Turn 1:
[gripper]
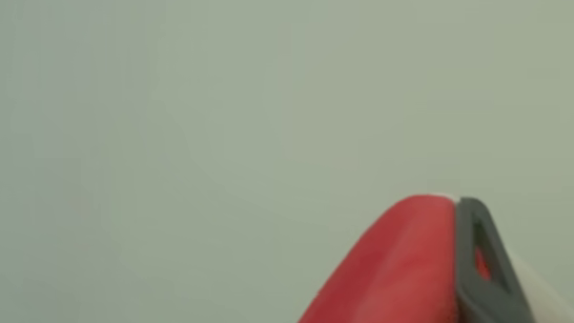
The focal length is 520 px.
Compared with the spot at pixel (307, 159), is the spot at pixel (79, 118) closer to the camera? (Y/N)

N

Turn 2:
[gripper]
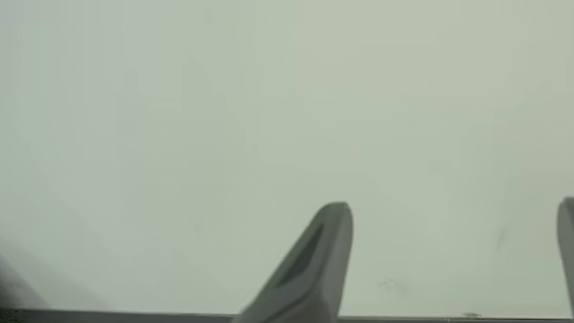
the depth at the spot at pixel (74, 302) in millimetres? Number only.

1144

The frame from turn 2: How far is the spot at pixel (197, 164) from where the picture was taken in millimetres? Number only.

767

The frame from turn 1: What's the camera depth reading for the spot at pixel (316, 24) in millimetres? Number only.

507

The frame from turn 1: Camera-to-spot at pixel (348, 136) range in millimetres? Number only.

530

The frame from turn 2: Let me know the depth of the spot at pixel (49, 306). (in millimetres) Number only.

1198

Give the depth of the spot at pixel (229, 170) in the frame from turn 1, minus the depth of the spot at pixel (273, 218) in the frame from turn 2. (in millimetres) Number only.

-157

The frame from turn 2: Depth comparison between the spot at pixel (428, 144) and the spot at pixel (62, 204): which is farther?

spot at pixel (62, 204)

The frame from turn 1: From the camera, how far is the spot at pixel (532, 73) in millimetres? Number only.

437

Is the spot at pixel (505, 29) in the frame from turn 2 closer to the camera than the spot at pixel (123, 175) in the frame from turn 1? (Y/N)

Y

